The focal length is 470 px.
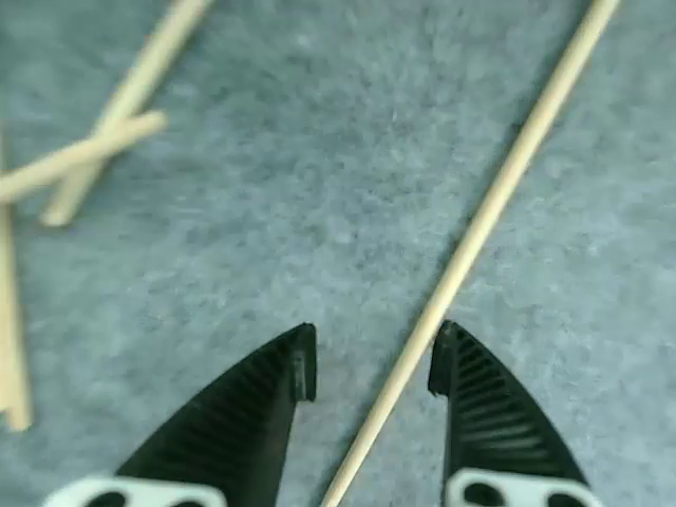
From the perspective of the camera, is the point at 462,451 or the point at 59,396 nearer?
the point at 462,451

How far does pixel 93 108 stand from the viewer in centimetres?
12.3

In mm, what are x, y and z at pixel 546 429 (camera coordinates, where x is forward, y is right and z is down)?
(87, 36, 32)

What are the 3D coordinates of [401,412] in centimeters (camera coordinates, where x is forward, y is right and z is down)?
(15.6, 1.7, 5.2)

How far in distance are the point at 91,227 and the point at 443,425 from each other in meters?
0.124

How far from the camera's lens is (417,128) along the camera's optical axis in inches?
5.05

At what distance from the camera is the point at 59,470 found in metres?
0.157

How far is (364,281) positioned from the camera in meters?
0.141

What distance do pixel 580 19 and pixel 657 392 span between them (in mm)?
120

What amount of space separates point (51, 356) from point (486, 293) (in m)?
0.132

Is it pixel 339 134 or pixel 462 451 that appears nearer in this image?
pixel 462 451

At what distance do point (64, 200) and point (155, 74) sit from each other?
42mm

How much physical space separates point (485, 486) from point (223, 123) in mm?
103

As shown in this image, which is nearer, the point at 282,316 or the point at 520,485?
the point at 520,485

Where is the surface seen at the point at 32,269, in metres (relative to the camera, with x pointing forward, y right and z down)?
(0.135, -0.090, 0.004)

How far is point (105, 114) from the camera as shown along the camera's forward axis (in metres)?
0.124

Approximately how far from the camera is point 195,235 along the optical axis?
0.439ft

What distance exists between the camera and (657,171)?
135 millimetres

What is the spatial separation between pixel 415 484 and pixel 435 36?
143 mm

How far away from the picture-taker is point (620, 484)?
0.171 metres

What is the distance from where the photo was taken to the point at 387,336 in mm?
147
